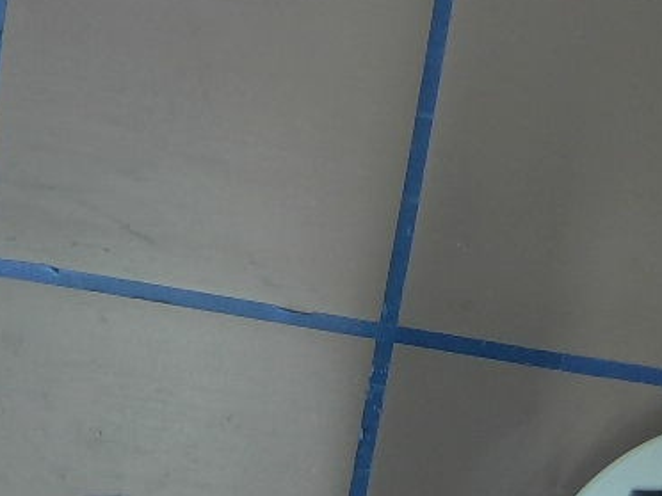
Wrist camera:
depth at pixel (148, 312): 460 millimeters
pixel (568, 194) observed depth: 445 millimeters
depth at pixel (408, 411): 463 millimeters
